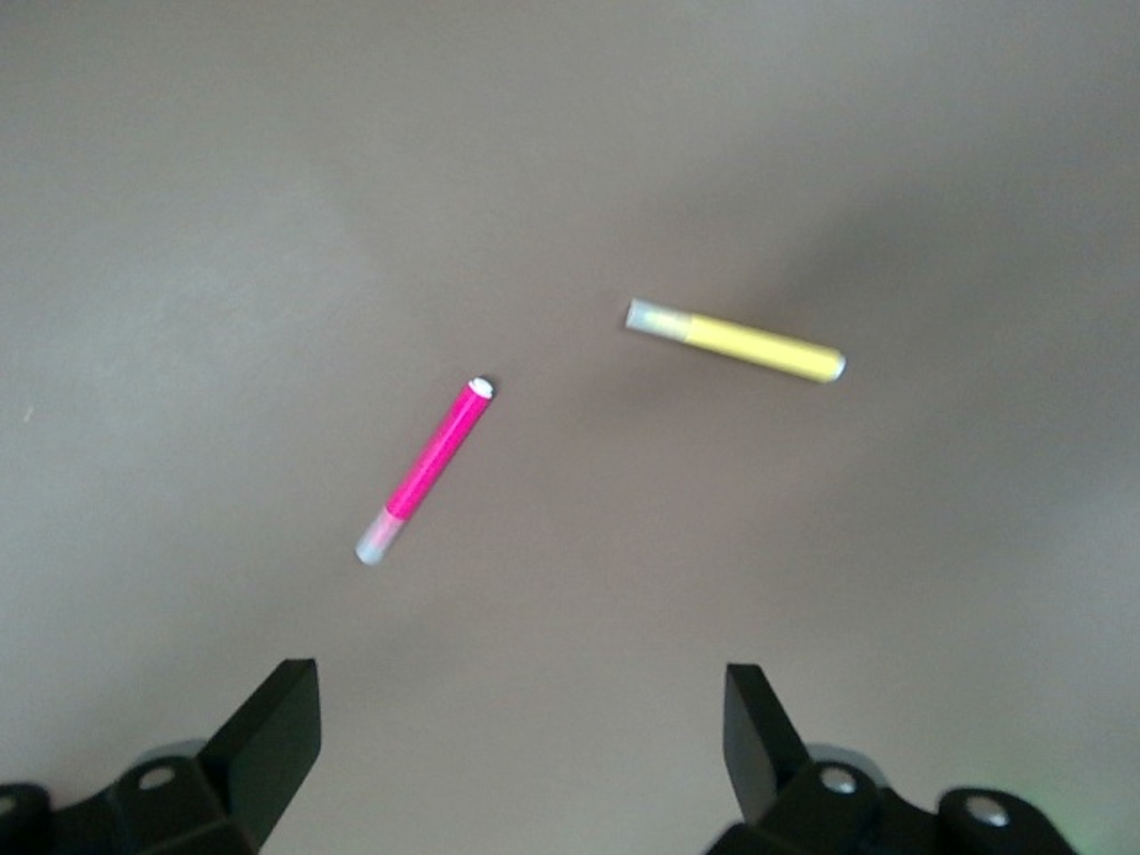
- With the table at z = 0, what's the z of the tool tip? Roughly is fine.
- 256 mm
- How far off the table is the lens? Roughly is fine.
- 396 mm
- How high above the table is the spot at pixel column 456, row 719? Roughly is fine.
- 0 mm
